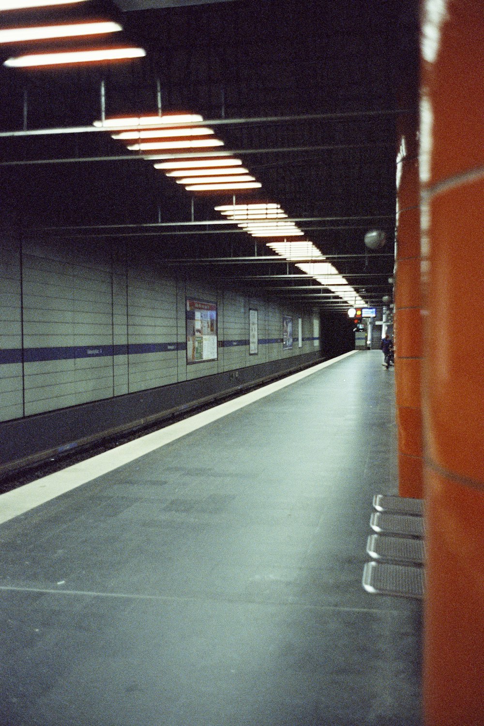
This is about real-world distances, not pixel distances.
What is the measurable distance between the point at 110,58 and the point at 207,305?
14227mm

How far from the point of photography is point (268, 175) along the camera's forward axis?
908 cm

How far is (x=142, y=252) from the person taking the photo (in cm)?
1411

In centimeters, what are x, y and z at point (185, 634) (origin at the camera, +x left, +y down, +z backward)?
(27, 129, -279)

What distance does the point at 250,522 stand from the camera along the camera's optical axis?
4434 mm

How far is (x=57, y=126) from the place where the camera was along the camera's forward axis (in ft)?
22.2

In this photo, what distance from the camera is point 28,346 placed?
9.47m

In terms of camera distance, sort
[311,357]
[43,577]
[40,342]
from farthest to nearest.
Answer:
1. [311,357]
2. [40,342]
3. [43,577]

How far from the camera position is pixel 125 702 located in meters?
2.30

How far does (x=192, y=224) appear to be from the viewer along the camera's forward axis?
10.1m

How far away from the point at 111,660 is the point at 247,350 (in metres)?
22.0

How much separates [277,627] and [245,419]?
7333mm

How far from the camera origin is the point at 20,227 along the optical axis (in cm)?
920

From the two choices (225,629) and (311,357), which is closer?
(225,629)

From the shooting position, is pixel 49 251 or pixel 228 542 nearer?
pixel 228 542

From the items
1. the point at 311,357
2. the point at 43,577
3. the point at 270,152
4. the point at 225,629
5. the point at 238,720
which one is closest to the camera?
the point at 238,720

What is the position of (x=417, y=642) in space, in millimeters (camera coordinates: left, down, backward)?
(-801, 1274, -2668)

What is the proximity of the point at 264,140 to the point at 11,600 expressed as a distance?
6.53 meters

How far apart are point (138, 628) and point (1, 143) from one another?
6190 mm

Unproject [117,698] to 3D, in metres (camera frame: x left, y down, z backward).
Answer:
(0.49, 1.33, -2.32)

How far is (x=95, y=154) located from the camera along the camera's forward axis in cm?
758

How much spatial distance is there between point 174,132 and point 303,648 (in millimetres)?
5505

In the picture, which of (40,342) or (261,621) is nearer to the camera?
(261,621)
